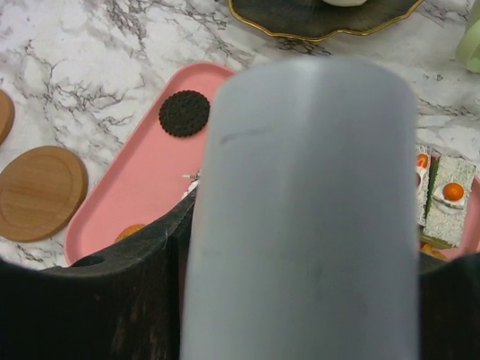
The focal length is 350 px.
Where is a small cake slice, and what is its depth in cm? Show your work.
Location: (450, 183)
Opposite edges: (439, 239), (457, 158)
Size in the image = √((457 - 439)² + (239 - 158)²) = 83 px
Actual size ≈ 6.3 cm
Distance = focal length · actual size / size in the image = 350 · 6.3 / 83 = 26.6 cm
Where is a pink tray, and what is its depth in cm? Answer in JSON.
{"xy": [143, 183], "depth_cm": 31.6}
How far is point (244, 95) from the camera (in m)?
0.094
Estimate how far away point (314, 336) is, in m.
0.070
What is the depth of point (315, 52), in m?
0.358
